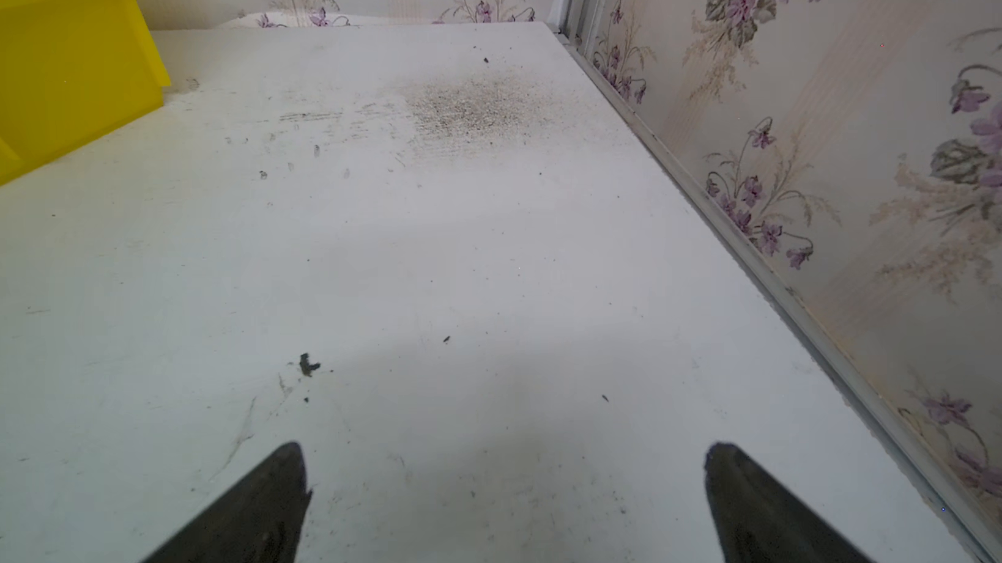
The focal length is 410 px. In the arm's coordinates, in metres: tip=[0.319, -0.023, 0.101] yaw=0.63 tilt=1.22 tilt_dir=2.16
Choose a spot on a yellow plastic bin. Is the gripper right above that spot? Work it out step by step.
Yellow plastic bin: pixel (37, 68)
Spot straight below the gripper: (475, 539)
Offset right in the picture ≈ -0.266 m
Offset up in the picture ≈ 0.204 m
Picture right, in the arm's axes = (cos(yaw), sin(yaw)) = (cos(0.63), sin(0.63)) = (0.808, 0.589)
Picture up, in the arm's axes = (-sin(yaw), cos(yaw)) = (-0.589, 0.808)
Move = offset right × picture right + offset up × picture up = -0.266 × (0.808, 0.589) + 0.204 × (-0.589, 0.808) = (-0.335, 0.008) m
New position = tip + move = (0.319, -0.023) + (-0.335, 0.008) = (-0.016, -0.015) m
Length of the move = √((-0.335)² + 0.008²) = 0.335 m
Lined up (within 0.02 m)? 0.335 ≥ 0.02, so no
